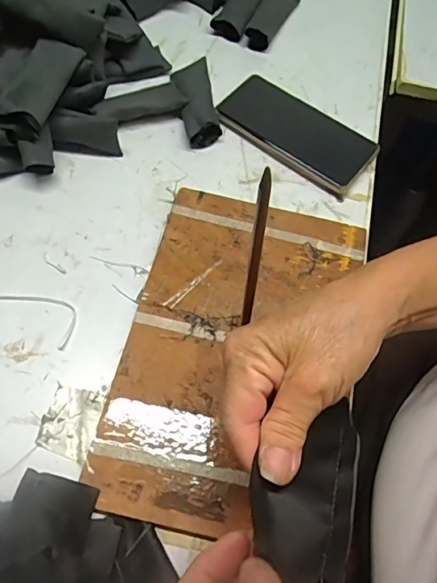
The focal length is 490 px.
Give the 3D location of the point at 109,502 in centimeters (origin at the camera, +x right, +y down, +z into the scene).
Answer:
(-7.3, 14.1, 33.9)

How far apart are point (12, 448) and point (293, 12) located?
55.4 centimetres

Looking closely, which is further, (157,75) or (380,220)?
(380,220)

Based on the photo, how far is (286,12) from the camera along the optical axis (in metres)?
0.574

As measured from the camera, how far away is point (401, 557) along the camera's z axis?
0.330 m

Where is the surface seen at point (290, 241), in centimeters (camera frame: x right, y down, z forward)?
(6.4, -4.4, 43.5)

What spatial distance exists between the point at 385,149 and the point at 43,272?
1.994 feet

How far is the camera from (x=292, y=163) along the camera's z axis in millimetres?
477

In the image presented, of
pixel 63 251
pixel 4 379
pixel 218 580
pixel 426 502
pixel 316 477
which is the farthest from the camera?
pixel 63 251

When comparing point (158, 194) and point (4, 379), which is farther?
point (158, 194)

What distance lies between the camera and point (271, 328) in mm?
235

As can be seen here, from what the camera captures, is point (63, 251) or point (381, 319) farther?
point (63, 251)

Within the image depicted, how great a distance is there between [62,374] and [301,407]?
22.2cm

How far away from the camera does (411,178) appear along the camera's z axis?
0.840m

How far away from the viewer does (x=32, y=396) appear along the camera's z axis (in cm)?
37.7

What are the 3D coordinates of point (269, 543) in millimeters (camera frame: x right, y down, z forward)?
(21, 105, 208)

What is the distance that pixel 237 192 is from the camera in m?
0.472

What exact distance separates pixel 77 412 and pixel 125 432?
44mm

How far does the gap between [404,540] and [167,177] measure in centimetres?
35.5

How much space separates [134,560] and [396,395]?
24.8 centimetres

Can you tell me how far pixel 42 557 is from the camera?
320 mm

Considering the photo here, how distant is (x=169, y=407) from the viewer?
1.202ft

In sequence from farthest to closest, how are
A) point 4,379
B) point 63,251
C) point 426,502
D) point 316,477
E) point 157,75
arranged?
point 157,75 → point 63,251 → point 4,379 → point 426,502 → point 316,477
